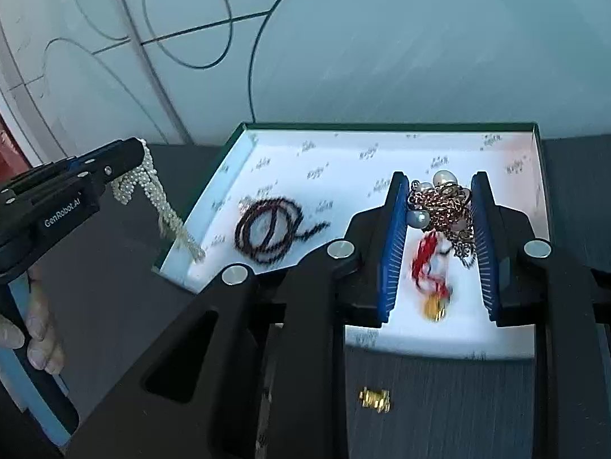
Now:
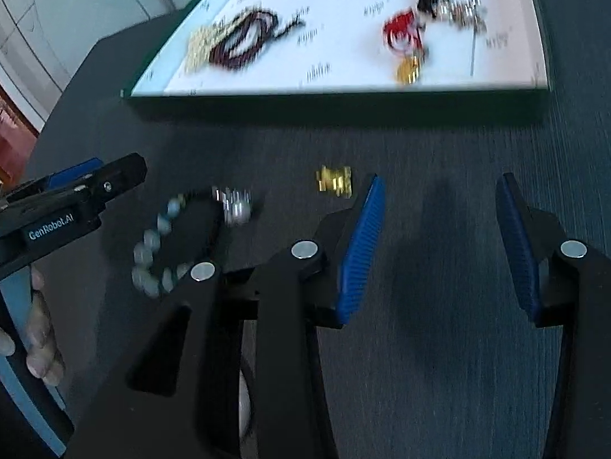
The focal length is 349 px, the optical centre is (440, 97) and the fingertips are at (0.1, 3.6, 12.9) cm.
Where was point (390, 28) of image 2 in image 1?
[416, 266]
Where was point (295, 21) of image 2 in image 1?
[320, 224]
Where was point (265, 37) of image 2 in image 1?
[292, 236]
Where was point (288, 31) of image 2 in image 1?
[314, 233]
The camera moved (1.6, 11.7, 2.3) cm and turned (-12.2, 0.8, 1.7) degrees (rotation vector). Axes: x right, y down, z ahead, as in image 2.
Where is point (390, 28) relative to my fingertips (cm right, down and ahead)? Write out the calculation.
Same point in image 1: (416, 266)
Lens distortion: too large to triangulate
Depth ≈ 23.3 cm
Right of the camera = (x − centre x) × depth / focal length = (390 − 440) × 23.3 / 349 = -3.3 cm
Down from the camera = (y − centre y) × depth / focal length = (28 − 97) × 23.3 / 349 = -4.6 cm
Offset = (right, down, depth) − fingertips = (-3.3, -4.6, 23.3) − (0.1, 3.6, 12.9) = (-3.4, -8.2, 10.4) cm
Is that point where the fingertips would close? no
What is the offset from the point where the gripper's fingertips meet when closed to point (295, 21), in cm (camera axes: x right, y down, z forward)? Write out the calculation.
Same point in image 1: (320, 224)
Lens distortion: too large to triangulate
Depth ≈ 27.2 cm
Right of the camera ≈ -12.3 cm
Down from the camera ≈ -6.4 cm
Offset = (right, down, depth) − fingertips = (-12.3, -6.4, 27.2) − (0.1, 3.6, 12.9) = (-12.4, -10.0, 14.3) cm
Is that point where the fingertips would close? no
